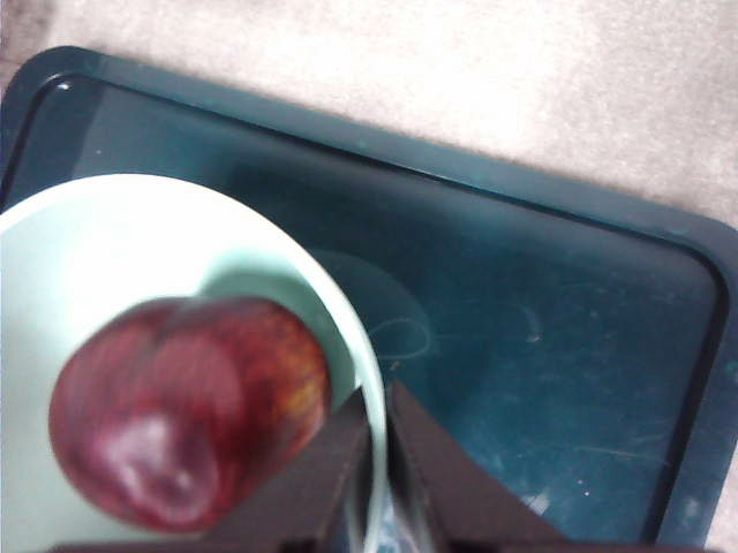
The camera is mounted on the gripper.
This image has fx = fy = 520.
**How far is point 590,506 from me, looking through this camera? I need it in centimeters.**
15.2 centimeters

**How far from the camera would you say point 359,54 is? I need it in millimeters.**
179 millimeters

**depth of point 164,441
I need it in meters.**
0.102 meters

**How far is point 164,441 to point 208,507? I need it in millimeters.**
16 millimeters

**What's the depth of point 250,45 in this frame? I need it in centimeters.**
18.7 centimeters

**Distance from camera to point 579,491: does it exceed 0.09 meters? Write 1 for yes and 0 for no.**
1

